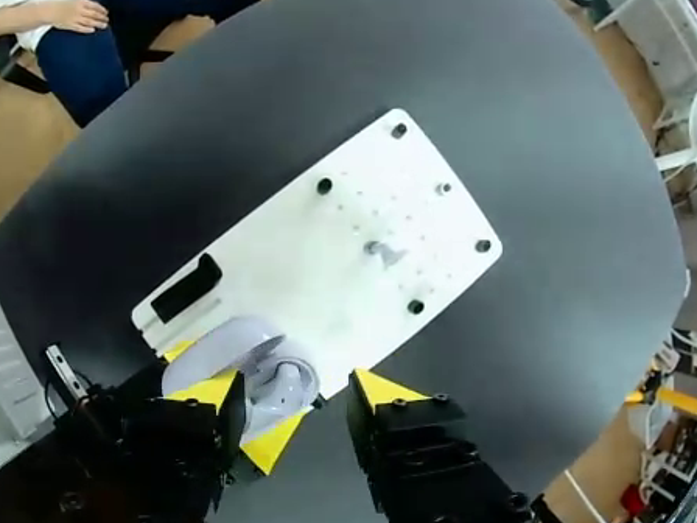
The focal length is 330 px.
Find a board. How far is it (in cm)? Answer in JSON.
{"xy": [341, 243], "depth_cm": 25.7}
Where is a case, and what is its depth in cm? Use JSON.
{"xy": [252, 365], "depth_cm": 10.7}
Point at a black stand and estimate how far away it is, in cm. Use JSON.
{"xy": [187, 288], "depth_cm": 23.2}
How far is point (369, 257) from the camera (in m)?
0.257
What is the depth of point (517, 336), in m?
0.264
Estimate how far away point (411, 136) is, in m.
0.259
